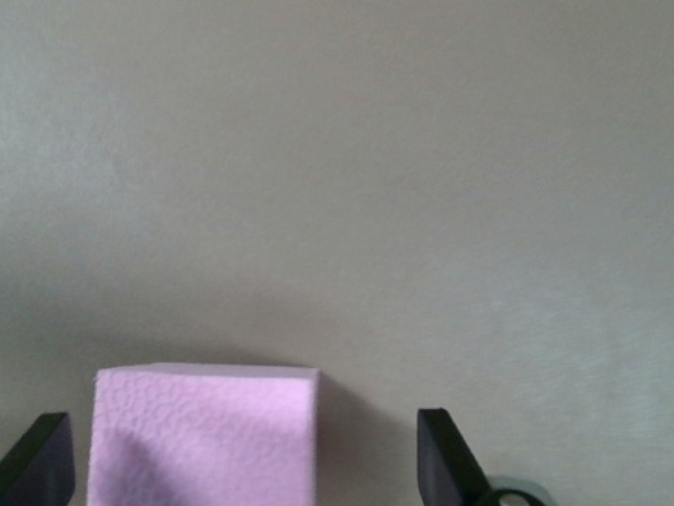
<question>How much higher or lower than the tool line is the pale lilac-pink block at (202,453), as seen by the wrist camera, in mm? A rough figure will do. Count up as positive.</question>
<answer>-6</answer>
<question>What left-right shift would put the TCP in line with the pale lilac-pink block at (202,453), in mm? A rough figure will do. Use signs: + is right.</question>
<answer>-12</answer>
